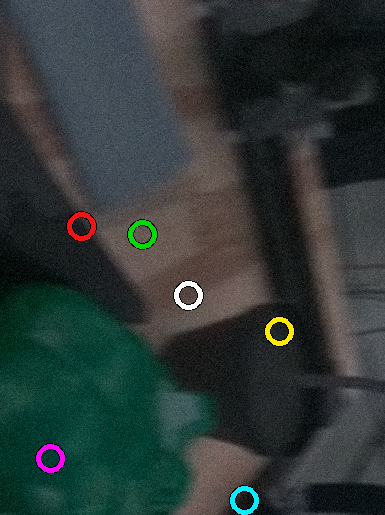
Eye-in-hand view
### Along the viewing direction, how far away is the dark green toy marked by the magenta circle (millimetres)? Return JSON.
{"estimate_mm": 59}

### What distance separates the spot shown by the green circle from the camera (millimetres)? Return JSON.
{"estimate_mm": 465}

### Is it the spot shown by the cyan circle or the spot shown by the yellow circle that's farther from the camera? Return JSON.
{"estimate": "spot shown by the cyan circle"}

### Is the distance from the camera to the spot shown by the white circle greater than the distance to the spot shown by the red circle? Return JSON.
{"estimate": true}

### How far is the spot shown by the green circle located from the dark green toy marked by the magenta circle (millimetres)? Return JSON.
{"estimate_mm": 408}

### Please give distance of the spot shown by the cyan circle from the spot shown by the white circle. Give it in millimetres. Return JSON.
{"estimate_mm": 201}

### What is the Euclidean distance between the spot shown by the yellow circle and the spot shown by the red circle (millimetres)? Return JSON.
{"estimate_mm": 373}

